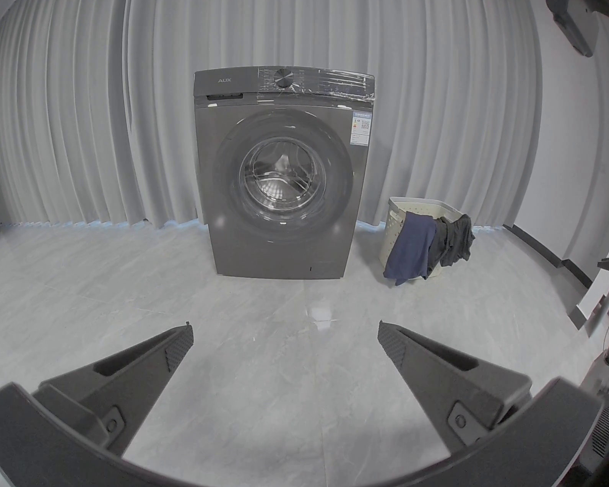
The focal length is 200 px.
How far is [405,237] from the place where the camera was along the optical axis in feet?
2.623

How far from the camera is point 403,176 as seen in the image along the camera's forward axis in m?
1.263

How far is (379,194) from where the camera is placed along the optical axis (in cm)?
131.2

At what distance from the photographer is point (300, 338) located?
0.677 meters

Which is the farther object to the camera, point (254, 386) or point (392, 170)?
point (392, 170)

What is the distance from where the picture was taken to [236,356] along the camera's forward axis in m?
0.586

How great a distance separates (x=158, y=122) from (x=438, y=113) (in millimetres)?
1814

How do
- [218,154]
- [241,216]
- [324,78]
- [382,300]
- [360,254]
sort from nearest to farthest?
1. [324,78]
2. [218,154]
3. [241,216]
4. [382,300]
5. [360,254]

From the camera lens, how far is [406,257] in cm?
81.3

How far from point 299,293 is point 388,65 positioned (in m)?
1.391

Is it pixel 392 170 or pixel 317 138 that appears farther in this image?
pixel 392 170

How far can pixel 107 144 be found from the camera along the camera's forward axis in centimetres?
83.8

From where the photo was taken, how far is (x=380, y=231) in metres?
1.423

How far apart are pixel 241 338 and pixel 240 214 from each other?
45.6 cm

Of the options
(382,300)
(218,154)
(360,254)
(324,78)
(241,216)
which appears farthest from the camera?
(360,254)

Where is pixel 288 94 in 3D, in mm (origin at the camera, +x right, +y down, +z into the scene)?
(-38, -453, 510)

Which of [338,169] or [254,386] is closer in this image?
[254,386]

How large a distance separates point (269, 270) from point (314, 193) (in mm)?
397

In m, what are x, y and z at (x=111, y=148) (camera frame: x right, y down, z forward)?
(-1.274, -0.622, 0.864)

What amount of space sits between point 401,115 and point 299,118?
3.095 feet

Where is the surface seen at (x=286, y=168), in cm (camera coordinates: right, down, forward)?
(-6.1, -26.2, 66.2)

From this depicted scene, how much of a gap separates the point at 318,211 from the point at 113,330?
927mm

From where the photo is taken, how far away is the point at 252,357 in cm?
59.1
